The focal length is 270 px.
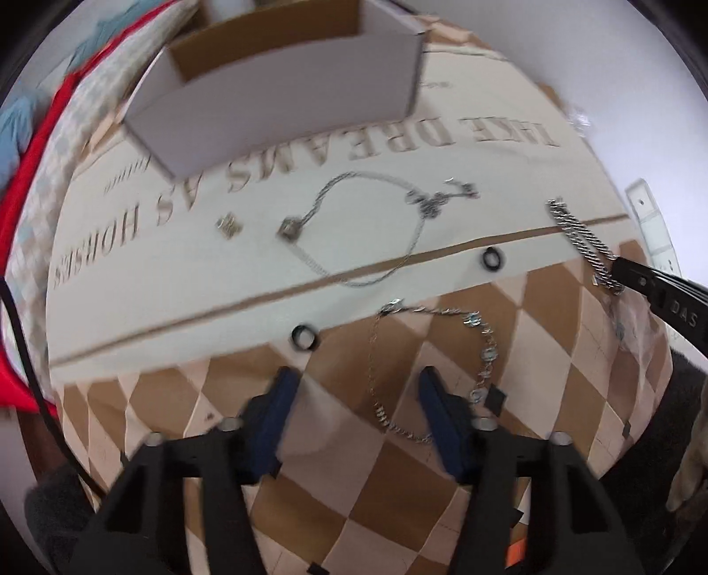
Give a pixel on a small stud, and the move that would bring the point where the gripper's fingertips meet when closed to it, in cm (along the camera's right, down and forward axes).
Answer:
[228,225], offset (-7.3, -7.8, 1.1)

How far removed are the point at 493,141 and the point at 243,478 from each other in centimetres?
23.2

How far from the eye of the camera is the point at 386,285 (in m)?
0.13

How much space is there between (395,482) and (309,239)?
133 millimetres

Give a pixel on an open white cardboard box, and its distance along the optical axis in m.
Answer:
(284,92), 0.116 m

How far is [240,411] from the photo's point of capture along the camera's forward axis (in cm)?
12.1

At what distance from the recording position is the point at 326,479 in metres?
0.11

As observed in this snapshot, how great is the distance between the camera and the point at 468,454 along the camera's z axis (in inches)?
2.59

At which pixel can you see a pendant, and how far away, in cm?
(290,228), 14.0 cm

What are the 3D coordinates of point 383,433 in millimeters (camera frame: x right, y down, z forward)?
(14, 64, 119)

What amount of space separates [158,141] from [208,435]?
162 mm

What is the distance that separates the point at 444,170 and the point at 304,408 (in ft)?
0.51

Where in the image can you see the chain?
(579,235)

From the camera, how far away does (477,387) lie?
0.12 m

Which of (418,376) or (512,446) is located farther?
(418,376)

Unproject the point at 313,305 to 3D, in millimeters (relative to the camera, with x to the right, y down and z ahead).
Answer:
(-21, 3, 132)

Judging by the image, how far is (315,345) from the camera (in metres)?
0.13

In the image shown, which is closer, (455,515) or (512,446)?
(512,446)

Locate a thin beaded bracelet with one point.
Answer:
(490,354)

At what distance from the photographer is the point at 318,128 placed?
0.501ft

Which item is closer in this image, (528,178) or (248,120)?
(248,120)

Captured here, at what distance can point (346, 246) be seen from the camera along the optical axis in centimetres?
13.8
